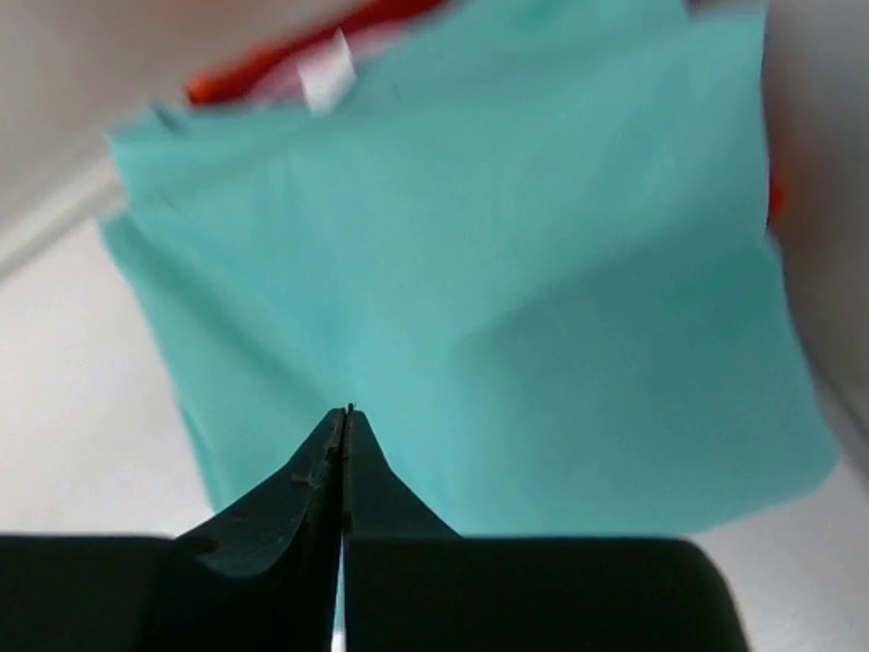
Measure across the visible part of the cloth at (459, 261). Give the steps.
True span ≈ 21.9 cm
Opposite edges: (146, 313), (763, 212)
Span in pixels = √((763 − 146)² + (313 − 212)²) = 625 px
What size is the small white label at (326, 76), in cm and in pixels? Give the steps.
True span ≈ 2.1 cm
Opposite edges: (304, 95), (351, 57)
Span in pixels = √((351 − 304)² + (95 − 57)²) = 60 px
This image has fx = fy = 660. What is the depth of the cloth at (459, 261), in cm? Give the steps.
Distance from the camera = focal length × true span ÷ span in pixels = 660 × 21.9 ÷ 625 = 23.1 cm
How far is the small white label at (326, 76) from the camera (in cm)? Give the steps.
Distance from the camera = focal length × true span ÷ span in pixels = 660 × 2.1 ÷ 60 = 23.1 cm
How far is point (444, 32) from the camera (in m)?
0.226
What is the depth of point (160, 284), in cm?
24.7
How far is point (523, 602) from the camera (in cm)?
3.2
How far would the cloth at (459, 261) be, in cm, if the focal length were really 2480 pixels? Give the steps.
Distance from the camera = focal length × true span ÷ span in pixels = 2480 × 21.9 ÷ 625 = 86.9 cm
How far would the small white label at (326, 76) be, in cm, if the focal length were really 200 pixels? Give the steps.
Distance from the camera = focal length × true span ÷ span in pixels = 200 × 2.1 ÷ 60 = 7.0 cm
